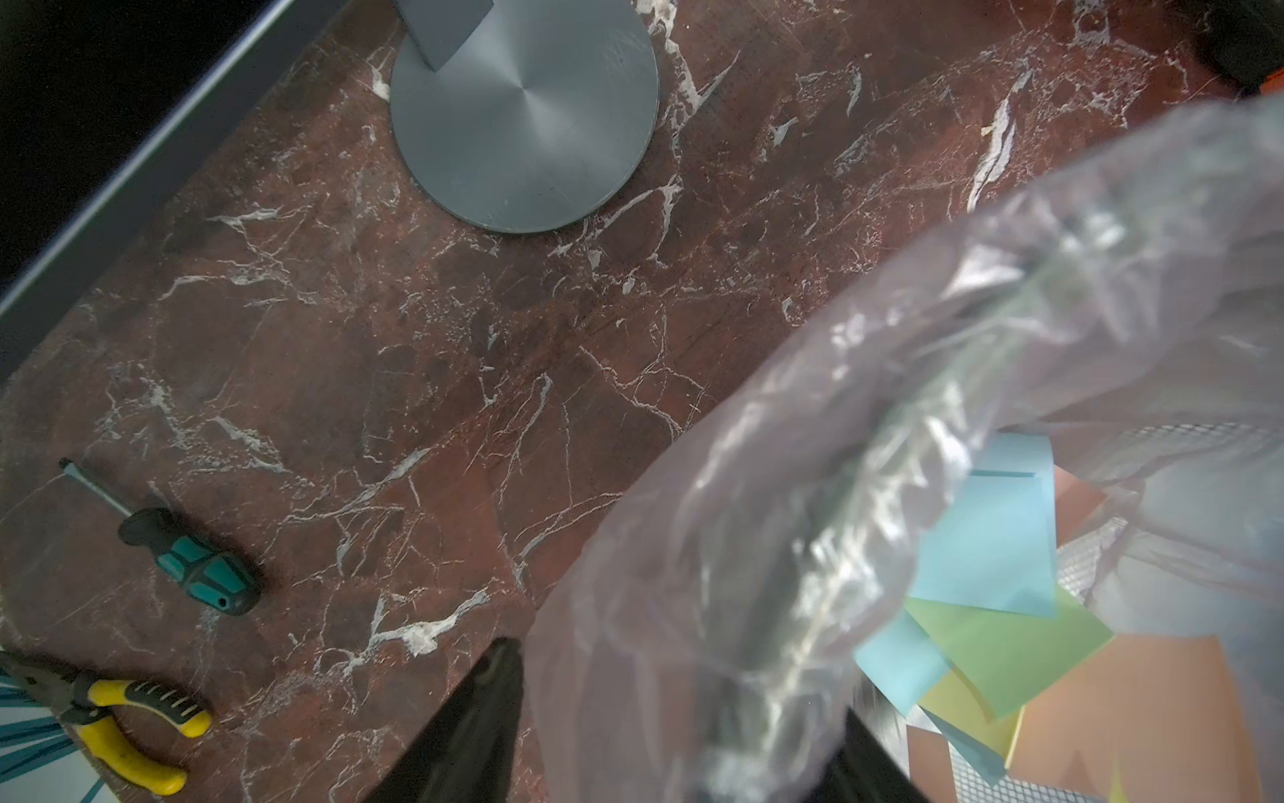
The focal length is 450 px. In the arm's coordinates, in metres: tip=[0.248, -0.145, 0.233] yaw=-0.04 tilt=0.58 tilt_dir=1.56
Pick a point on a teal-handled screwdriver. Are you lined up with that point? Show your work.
Teal-handled screwdriver: pixel (211, 575)
Where the gripper would land: (646, 511)
Gap right in the image: about -0.290 m
Gap up in the image: about -0.038 m
Image right, in the arm's axes = (cos(yaw), sin(yaw)) = (cos(-0.04), sin(-0.04)) = (0.999, -0.040)
Image up, in the arm's axes = (-sin(yaw), cos(yaw)) = (0.040, 0.999)
Move = gap right * image right + gap up * image up = -0.290 * (0.999, -0.040) + (-0.038) * (0.040, 0.999) = (-0.291, -0.026) m
Goal = tip + move = (0.248, -0.145) + (-0.291, -0.026) = (-0.043, -0.171) m
Length of the move = sqrt((-0.291)^2 + (-0.026)^2) = 0.292 m
Lined up (within 0.02 m)? 0.292 >= 0.02, so no
